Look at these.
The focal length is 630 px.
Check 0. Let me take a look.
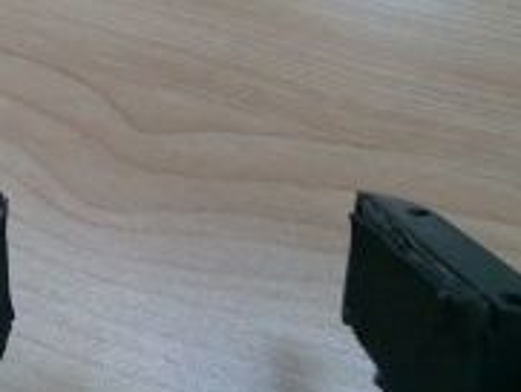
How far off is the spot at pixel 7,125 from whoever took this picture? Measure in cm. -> 15.5 centimeters
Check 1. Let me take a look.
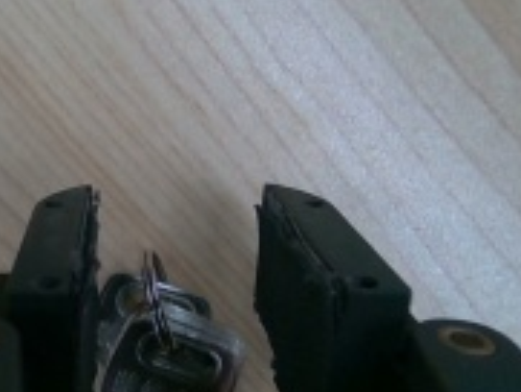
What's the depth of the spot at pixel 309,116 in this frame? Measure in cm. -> 12.9 centimeters
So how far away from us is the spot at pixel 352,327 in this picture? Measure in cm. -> 7.7 centimeters
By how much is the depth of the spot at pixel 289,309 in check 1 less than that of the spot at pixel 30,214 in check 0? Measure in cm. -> 5.3 centimeters
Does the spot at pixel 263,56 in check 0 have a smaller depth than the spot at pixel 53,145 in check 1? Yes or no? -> no
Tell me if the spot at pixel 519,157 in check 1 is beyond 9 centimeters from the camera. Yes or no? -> yes
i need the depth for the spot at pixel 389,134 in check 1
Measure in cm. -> 13.1 centimeters
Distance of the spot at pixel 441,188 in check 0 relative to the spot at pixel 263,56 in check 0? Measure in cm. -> 5.7 centimeters
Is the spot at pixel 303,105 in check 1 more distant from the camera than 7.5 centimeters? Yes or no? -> yes
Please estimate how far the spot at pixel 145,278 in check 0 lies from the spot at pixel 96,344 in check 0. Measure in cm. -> 1.9 centimeters
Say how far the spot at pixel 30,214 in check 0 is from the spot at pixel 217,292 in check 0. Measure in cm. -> 4.8 centimeters
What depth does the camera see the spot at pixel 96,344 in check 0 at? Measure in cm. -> 13.0 centimeters
